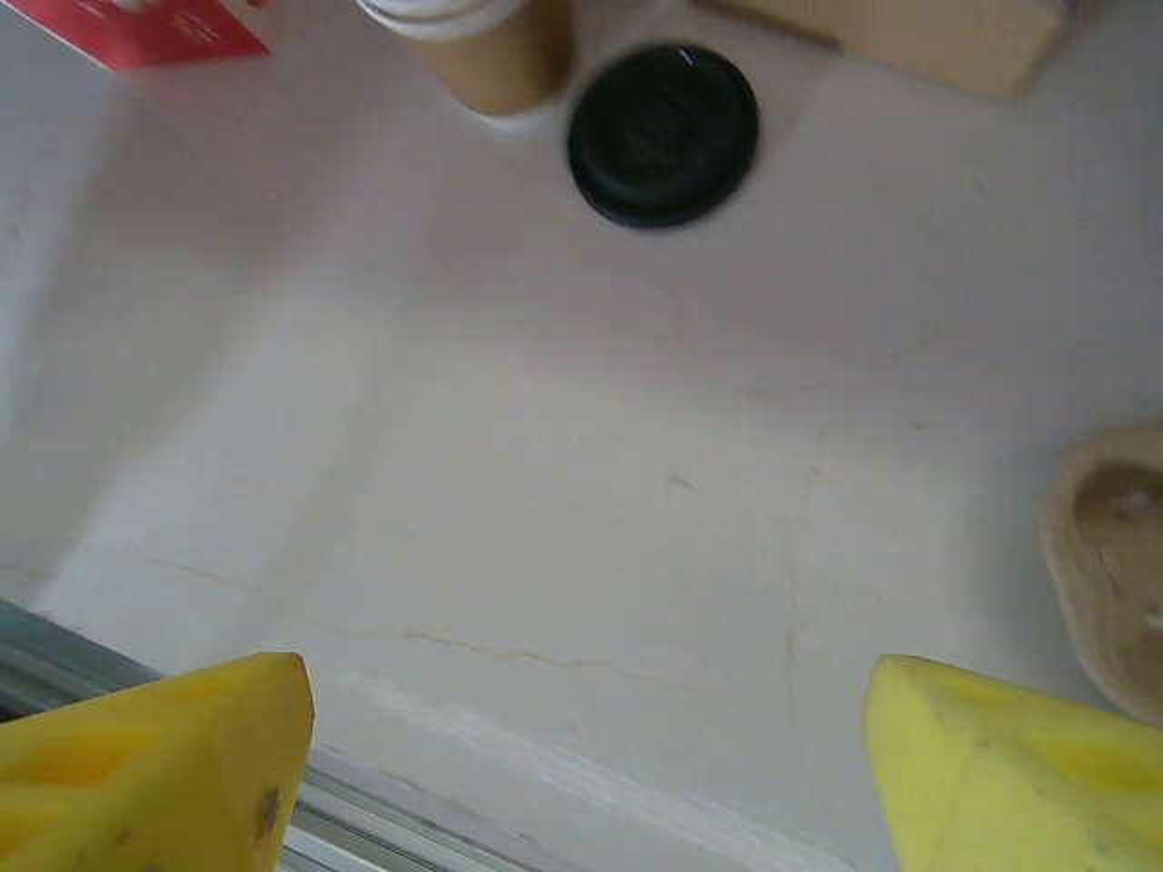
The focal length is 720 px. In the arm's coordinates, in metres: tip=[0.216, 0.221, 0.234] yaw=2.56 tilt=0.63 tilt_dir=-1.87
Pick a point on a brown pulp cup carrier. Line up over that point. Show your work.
Brown pulp cup carrier: pixel (1103, 513)
Where the gripper would land: (685, 582)
Offset right in the image ~ 0.163 m
Offset up in the image ~ 0.029 m
Image right, in the arm's axes = (cos(yaw), sin(yaw)) = (cos(2.56), sin(2.56)) = (-0.836, 0.549)
Image up, in the arm's axes = (-sin(yaw), cos(yaw)) = (-0.549, -0.836)
Move = offset right * image right + offset up * image up = 0.163 * (-0.836, 0.549) + 0.029 * (-0.549, -0.836) = (-0.152, 0.065) m
New position = tip + move = (0.216, 0.221) + (-0.152, 0.065) = (0.064, 0.286) m
Distance to move = sqrt((-0.152)**2 + 0.065**2) = 0.165 m
Lined up before the move (within 0.02 m)? 0.165 >= 0.02, so no
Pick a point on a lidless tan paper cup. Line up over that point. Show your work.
Lidless tan paper cup: pixel (498, 53)
Where the gripper would land: (685, 582)
Offset right in the image ~ -0.067 m
Offset up in the image ~ 0.211 m
Image right, in the arm's axes = (cos(yaw), sin(yaw)) = (cos(2.56), sin(2.56)) = (-0.836, 0.549)
Image up, in the arm's axes = (-sin(yaw), cos(yaw)) = (-0.549, -0.836)
Move = offset right * image right + offset up * image up = -0.067 * (-0.836, 0.549) + 0.211 * (-0.549, -0.836) = (-0.060, -0.213) m
New position = tip + move = (0.216, 0.221) + (-0.060, -0.213) = (0.156, 0.008) m
Distance to move = sqrt((-0.060)**2 + (-0.213)**2) = 0.221 m
Lined up before the move (within 0.02 m)? 0.221 >= 0.02, so no
